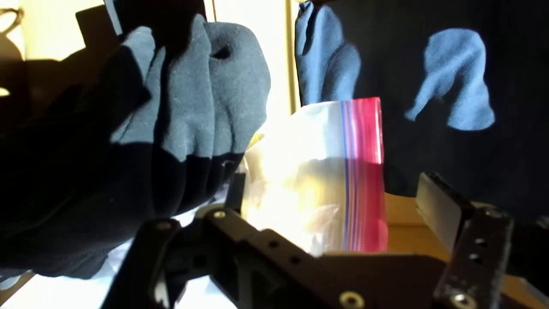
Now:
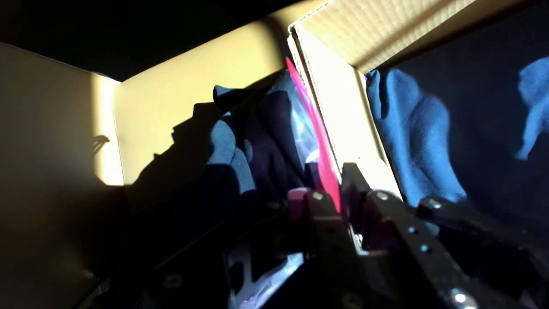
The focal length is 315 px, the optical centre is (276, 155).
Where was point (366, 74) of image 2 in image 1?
[300, 3]
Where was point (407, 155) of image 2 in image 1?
[318, 96]
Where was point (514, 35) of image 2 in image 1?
[437, 0]
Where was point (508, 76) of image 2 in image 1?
[419, 40]
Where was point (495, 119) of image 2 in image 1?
[398, 78]
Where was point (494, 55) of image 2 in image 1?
[415, 15]
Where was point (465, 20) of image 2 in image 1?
out of view
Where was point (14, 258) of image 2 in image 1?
out of view
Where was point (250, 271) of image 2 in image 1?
on the gripper
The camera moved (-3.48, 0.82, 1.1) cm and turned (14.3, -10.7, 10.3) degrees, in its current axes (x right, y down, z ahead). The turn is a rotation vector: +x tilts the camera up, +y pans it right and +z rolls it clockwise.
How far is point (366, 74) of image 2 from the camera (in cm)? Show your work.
In image 1: (300, 3)
Lens distortion: small
Without the rotation = (300, 3) rotated by (-14.3, 10.7, -10.3) degrees = (337, 82)
Shift in x = 337 − 366 = -29 px
Pixels from centre = 337 − 276 = 61 px
Depth = (focal length × move right − pixels from centre × move ahead) / shift = (315 × (-3.48) − 61 × 1.1) / (-29) = (-1096.2 − 67.1) / (-29) = -1163.3 / (-29) = 40.1 cm
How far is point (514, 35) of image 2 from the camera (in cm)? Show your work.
In image 1: (437, 0)
Lens distortion: small
Without the rotation = (437, 0) rotated by (-14.3, 10.7, -10.3) degrees = (473, 47)
Shift in x = 473 − 514 = -41 px
Pixels from centre = 473 − 276 = 197 px
Depth = (focal length × move right − pixels from centre × move ahead) / shift = (315 × (-3.48) − 197 × 1.1) / (-41) = (-1096.2 − 216.7) / (-41) = -1312.9 / (-41) = 32.0 cm
